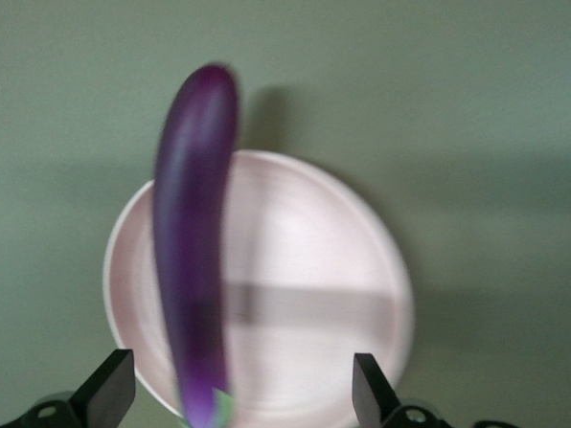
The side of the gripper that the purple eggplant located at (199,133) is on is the left.
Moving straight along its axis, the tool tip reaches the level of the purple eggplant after 2.7 cm.
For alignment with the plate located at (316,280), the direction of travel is right.
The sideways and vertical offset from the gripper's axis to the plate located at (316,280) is 4.2 cm right and 2.6 cm up.
